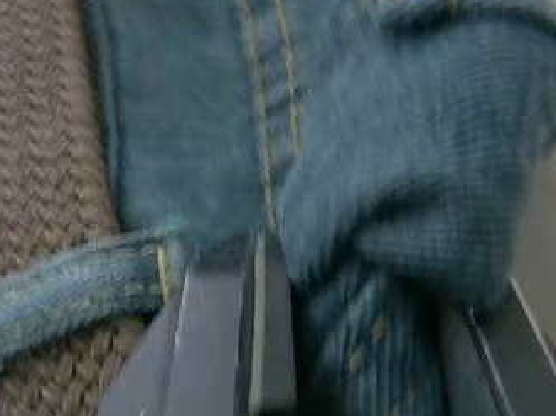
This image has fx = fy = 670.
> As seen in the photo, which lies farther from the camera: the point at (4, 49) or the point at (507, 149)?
The point at (4, 49)
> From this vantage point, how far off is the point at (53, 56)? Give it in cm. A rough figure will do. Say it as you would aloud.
Twelve centimetres
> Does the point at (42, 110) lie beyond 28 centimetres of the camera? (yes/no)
No
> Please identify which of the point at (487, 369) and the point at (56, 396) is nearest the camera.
The point at (487, 369)
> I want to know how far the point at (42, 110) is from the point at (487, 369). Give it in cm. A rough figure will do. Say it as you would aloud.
Nine centimetres
